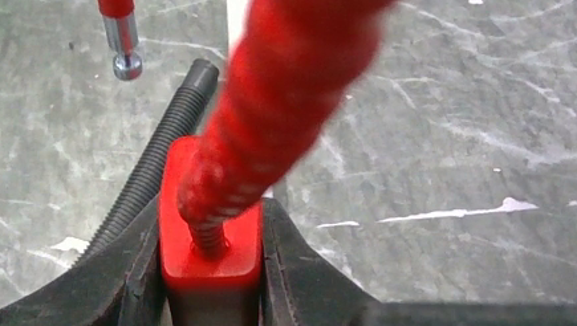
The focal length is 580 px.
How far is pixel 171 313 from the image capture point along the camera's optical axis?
112 mm

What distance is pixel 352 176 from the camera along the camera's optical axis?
1.334 ft

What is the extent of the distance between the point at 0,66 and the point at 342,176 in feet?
1.04

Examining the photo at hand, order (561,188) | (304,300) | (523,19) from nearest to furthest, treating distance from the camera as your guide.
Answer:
(304,300)
(561,188)
(523,19)

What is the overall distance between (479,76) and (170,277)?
1.242 feet

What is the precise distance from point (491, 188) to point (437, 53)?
11.6 centimetres

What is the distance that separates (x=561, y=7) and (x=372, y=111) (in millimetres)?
173

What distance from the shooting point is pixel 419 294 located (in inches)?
14.39

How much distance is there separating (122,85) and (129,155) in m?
0.07

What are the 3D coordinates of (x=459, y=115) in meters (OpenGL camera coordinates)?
(0.121, 0.034, -0.421)

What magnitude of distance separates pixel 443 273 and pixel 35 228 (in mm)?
285

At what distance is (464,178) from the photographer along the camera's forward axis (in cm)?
39.8

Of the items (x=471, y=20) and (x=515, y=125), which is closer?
(x=515, y=125)

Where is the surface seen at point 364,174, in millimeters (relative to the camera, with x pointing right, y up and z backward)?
(52, -7, -406)

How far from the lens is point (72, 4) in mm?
513

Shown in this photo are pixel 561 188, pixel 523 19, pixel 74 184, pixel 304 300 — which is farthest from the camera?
pixel 523 19

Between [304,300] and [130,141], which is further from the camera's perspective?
[130,141]

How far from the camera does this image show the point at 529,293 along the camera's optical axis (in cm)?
36.1

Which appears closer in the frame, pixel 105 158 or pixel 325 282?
pixel 325 282

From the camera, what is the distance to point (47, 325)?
0.07m

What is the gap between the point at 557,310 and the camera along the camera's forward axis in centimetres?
3.6

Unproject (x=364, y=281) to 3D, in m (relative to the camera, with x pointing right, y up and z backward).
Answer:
(0.047, -0.075, -0.372)

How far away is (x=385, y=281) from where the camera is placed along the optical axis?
1.218ft
